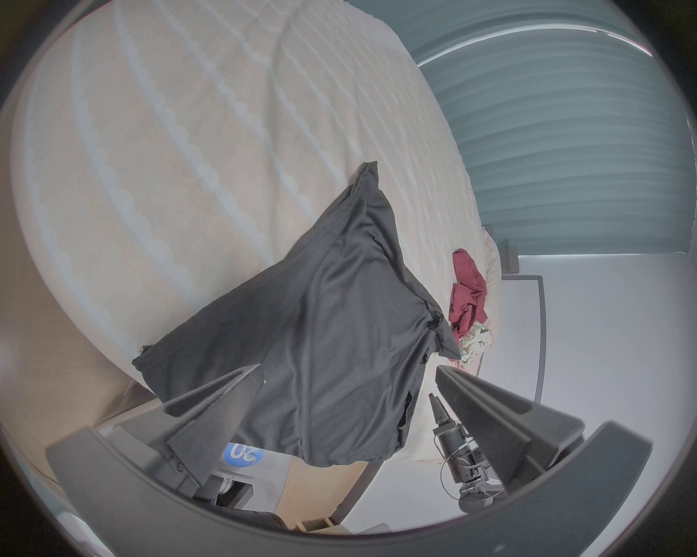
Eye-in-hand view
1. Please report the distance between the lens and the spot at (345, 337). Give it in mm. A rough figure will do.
approx. 251 mm
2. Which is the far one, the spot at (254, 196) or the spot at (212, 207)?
the spot at (254, 196)
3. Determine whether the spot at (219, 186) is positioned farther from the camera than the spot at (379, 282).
no
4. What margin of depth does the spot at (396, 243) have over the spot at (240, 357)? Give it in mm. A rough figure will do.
approx. 149 mm
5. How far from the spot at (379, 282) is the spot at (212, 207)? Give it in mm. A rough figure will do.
approx. 248 mm
